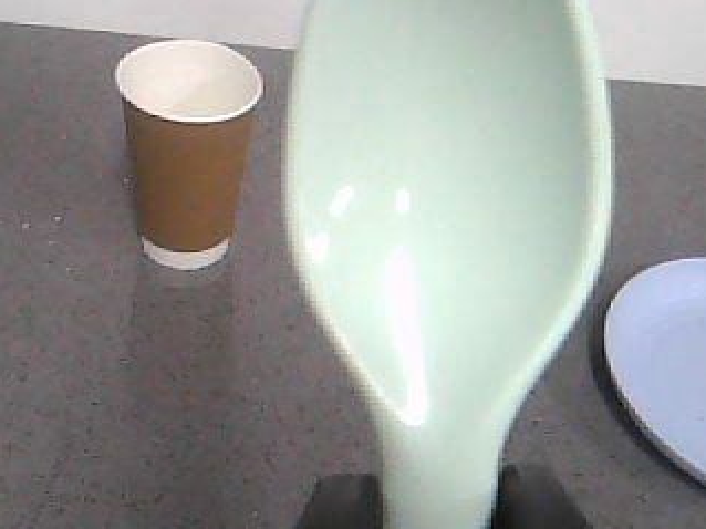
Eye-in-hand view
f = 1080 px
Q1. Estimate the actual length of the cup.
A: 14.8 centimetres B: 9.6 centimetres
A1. A: 14.8 centimetres

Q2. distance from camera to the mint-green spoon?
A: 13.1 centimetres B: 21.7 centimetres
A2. A: 13.1 centimetres

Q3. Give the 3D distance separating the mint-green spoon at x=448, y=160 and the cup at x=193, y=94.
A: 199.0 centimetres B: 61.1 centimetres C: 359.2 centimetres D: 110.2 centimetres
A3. B: 61.1 centimetres

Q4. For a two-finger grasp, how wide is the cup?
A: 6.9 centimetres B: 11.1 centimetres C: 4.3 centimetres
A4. A: 6.9 centimetres

